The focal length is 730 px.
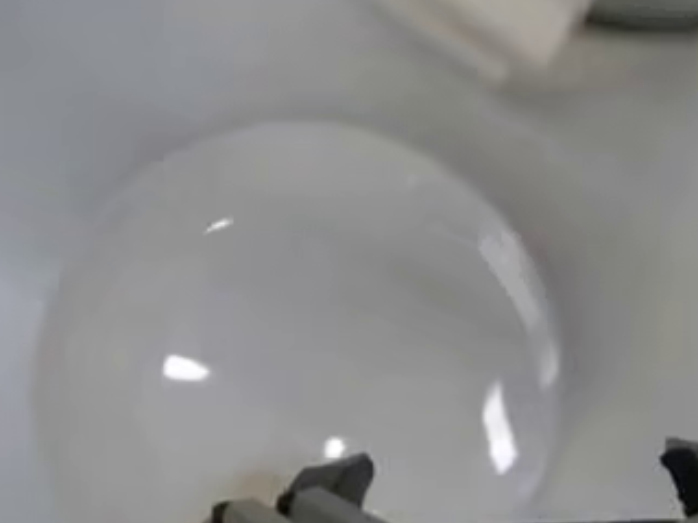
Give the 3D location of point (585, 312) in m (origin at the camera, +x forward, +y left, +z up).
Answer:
(0.484, -0.165, -0.035)

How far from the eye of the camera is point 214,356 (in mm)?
464

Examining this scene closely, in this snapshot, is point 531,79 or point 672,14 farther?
point 531,79

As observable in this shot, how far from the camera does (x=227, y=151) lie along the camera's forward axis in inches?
17.86

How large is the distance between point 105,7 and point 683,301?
42.1 cm

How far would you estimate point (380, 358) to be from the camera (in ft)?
1.542

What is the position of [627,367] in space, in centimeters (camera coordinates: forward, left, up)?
(48.5, -19.7, -7.5)

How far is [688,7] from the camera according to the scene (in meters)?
0.340

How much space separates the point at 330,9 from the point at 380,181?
4.56 inches

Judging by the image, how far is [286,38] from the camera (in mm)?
475

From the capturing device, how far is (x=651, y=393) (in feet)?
1.594

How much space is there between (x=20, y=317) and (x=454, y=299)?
257mm

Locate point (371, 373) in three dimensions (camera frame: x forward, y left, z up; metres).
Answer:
(0.470, -0.016, -0.073)

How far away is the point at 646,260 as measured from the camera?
0.487 metres

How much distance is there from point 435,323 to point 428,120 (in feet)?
0.438

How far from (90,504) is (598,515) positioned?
1.079 ft

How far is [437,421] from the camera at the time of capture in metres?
0.471

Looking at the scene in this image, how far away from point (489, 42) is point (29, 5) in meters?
0.279

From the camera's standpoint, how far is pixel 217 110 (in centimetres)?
47.1

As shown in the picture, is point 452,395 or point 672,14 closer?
point 672,14
